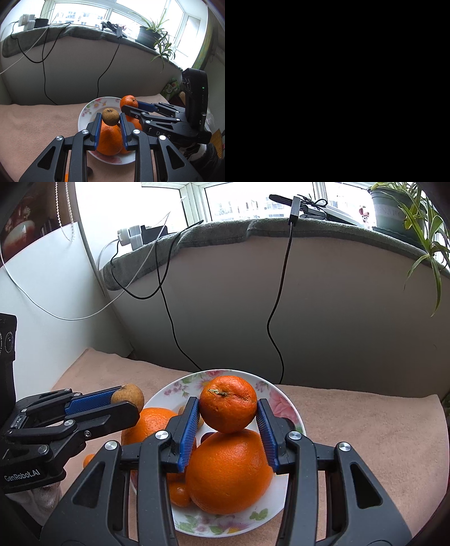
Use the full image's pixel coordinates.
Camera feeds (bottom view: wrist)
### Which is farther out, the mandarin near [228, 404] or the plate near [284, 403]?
The farther one is the plate.

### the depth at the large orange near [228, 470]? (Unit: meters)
I'd estimate 0.091 m.

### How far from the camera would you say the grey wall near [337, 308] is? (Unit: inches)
The camera is 9.5 in from the grey wall near [337, 308].

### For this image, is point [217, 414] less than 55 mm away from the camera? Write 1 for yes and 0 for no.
0

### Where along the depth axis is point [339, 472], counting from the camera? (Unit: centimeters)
Estimated at 4.9 cm.

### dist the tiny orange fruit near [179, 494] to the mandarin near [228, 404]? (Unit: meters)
Looks like 0.094 m.

